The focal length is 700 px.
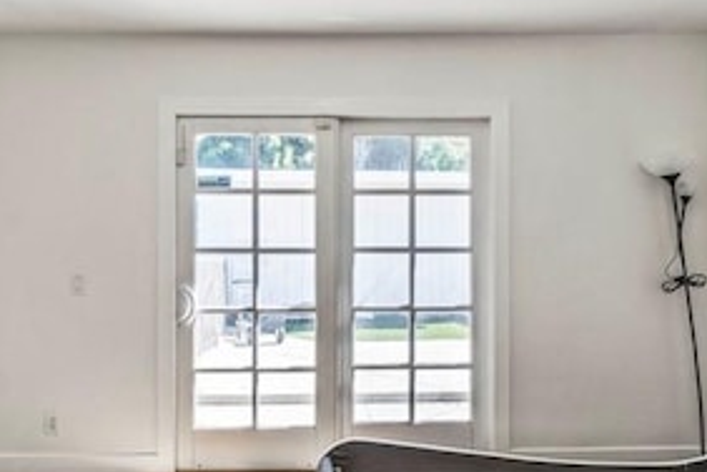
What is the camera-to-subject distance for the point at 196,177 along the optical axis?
12.1ft

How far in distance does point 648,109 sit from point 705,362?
4.45 feet

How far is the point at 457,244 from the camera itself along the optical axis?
3714 millimetres

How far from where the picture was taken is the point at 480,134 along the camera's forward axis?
12.3ft

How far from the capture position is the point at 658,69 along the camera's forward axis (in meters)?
3.71

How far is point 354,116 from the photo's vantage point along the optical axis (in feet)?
12.1

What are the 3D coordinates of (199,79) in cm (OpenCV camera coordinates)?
(-79, -79, 366)

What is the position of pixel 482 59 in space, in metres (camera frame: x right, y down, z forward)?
(0.67, -0.91, 3.71)

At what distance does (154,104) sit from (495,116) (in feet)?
5.78

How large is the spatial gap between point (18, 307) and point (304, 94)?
182cm

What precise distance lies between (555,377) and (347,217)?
1374 millimetres

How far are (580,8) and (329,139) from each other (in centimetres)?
135

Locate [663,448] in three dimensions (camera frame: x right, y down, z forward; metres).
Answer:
(1.62, 1.12, 3.57)

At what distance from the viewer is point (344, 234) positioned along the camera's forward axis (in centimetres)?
368

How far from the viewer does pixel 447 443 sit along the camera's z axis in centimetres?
364

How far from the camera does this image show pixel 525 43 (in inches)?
146

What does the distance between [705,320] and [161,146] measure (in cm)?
296

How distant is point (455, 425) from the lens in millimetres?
3649
